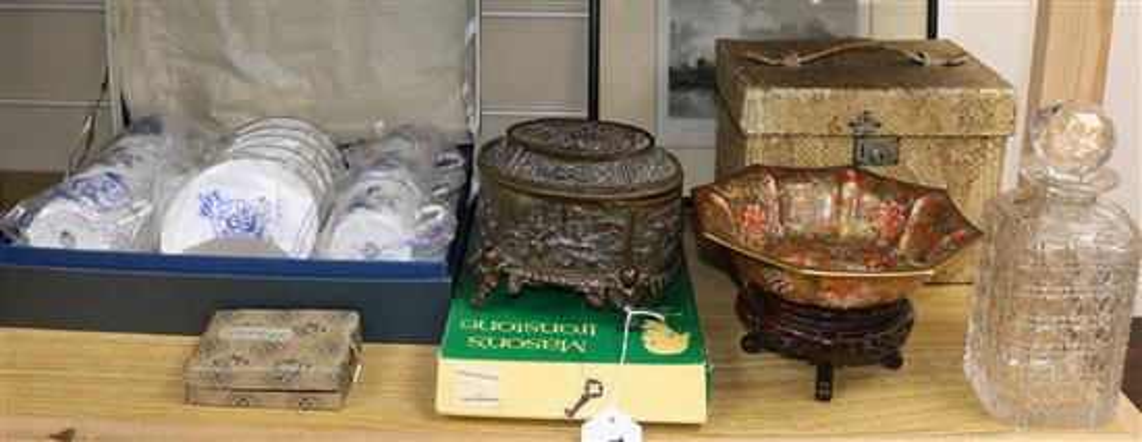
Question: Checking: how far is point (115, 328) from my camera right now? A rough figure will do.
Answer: 161 centimeters, roughly.

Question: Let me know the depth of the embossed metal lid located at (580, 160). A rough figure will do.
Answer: It's roughly 153 centimeters from the lens.

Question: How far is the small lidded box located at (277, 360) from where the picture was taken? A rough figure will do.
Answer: Depth: 149 centimeters.

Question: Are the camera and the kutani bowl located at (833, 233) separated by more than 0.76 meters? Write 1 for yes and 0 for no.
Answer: 1

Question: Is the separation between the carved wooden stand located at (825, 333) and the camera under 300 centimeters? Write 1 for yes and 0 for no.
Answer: 1

